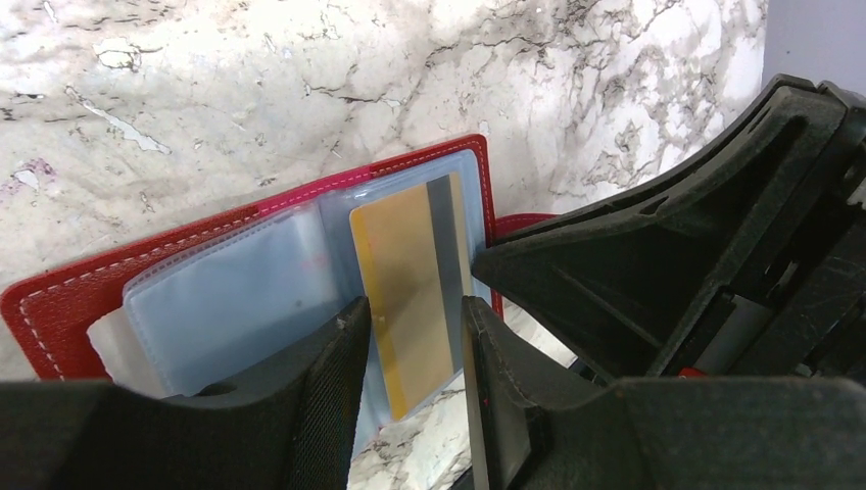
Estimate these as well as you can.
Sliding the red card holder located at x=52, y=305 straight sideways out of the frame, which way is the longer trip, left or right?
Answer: Right
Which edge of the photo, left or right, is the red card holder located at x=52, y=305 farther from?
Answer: Right
